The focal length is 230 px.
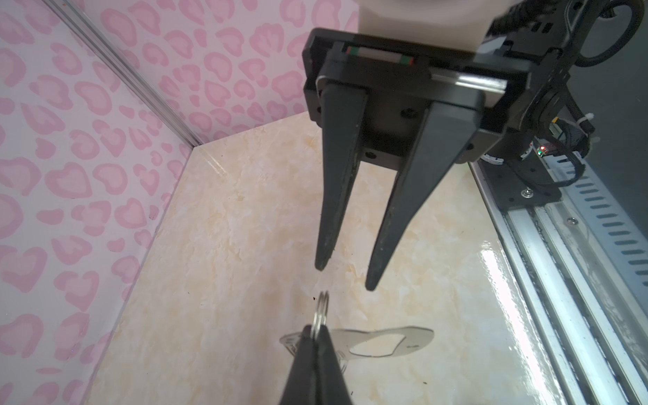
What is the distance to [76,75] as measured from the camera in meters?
0.499

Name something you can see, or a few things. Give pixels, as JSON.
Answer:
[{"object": "ring", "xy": [321, 309]}]

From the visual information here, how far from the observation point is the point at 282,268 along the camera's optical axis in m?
0.411

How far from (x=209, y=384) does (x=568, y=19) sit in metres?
0.609

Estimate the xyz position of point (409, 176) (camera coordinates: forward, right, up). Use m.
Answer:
(0.099, 0.035, 0.010)

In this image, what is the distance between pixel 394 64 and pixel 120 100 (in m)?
0.756

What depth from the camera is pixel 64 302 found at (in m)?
0.422

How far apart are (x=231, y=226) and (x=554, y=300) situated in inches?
20.61

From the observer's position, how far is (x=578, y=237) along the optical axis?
0.989 ft

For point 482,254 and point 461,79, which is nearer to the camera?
point 461,79

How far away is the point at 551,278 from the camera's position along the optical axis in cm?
29.1

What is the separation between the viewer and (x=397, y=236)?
101 mm

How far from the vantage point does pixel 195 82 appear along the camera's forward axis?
0.638 metres

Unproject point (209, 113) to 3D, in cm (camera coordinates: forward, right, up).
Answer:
(71.2, -35.7, 25.6)

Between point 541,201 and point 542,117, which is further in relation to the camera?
point 541,201

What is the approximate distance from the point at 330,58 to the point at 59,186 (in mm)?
628

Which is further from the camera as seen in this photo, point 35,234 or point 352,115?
point 35,234

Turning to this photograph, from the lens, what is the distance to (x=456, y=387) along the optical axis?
0.871 feet
